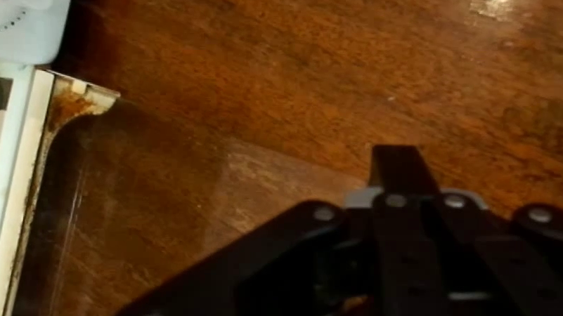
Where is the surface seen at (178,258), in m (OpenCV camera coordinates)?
(-0.048, 0.047, 0.245)

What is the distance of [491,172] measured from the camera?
18.8 cm

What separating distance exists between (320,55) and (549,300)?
0.149 meters

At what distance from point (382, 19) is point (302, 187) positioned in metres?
0.077

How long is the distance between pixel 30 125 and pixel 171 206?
0.246 feet

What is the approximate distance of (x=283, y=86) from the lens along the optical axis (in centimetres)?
22.3

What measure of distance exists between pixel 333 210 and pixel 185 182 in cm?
13.3

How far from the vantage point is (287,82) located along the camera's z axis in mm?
222

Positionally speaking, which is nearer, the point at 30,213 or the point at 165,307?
the point at 165,307

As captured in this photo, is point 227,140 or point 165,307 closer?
point 165,307

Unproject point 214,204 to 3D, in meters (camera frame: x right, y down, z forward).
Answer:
(-0.030, 0.021, 0.236)

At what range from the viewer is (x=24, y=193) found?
9.69 inches

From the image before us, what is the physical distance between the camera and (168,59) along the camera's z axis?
0.249 m

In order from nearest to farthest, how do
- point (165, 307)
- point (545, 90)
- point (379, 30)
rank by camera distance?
point (165, 307), point (545, 90), point (379, 30)

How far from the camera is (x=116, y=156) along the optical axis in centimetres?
26.0

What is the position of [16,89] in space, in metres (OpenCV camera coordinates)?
(-0.124, -0.032, 0.244)

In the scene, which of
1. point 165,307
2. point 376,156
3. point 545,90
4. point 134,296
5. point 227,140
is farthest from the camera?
point 134,296

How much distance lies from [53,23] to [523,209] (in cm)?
20.9

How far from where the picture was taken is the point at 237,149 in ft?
0.761

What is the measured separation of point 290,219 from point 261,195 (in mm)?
107

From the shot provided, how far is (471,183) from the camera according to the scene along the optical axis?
0.191 meters

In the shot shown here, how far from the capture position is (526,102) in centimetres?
18.3

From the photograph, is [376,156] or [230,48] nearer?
[376,156]
